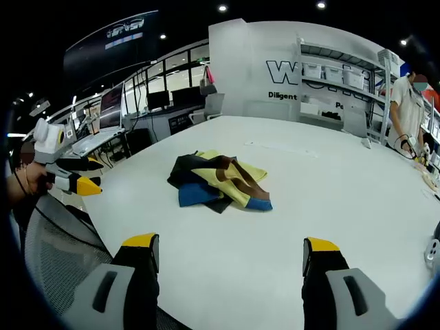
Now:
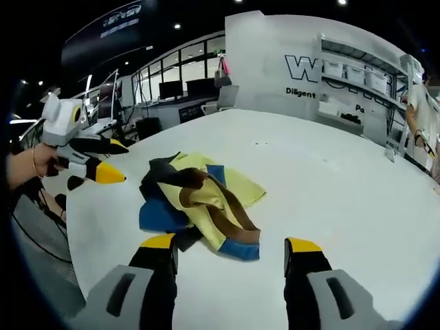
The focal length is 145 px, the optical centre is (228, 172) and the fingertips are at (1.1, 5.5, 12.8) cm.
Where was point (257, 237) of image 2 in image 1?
[268, 196]
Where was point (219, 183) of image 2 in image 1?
[239, 166]
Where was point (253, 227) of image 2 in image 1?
[264, 191]
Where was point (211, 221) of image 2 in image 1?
[237, 189]
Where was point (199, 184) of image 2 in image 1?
[226, 166]
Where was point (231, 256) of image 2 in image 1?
[254, 210]
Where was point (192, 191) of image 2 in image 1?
[224, 170]
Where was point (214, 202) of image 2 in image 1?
[237, 178]
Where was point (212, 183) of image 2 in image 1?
[232, 167]
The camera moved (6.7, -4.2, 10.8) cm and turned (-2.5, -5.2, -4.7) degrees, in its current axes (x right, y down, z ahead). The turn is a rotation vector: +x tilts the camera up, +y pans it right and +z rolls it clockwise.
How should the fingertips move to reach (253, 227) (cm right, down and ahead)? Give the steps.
In image 1: (264, 191)
Lens distortion: too large to triangulate
Estimated depth ≈ 19.6 cm
Right of the camera ≈ 3.5 cm
Down from the camera ≈ 8.0 cm
From the fingertips = (right, down, depth) − fingertips = (3.5, 8.0, 19.6) − (1.1, 5.5, 12.8) = (2.4, 2.5, 6.8) cm
Between the fingers? no
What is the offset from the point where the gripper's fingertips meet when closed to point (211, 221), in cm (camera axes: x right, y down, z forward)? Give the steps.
In image 1: (237, 189)
Lens distortion: small
Without the rotation = (237, 189) rotated by (2.5, 5.2, 4.7) degrees = (249, 184)
Shift in x = 249 − 211 = 38 px
Pixels from centre = 249 − 228 = 21 px
Depth = (focal length × move right − pixels from centre × move ahead) / shift = (145 × 6.7 − 21 × 10.8) / 38 = (971.5 − 226.8) / 38 = 744.7 / 38 = 19.6 cm
Right of the camera ≈ -2.4 cm
Down from the camera ≈ 6.9 cm
From the fingertips = (right, down, depth) − fingertips = (-2.4, 6.9, 19.6) − (1.1, 5.5, 12.8) = (-3.5, 1.4, 6.8) cm
Between the fingers? no
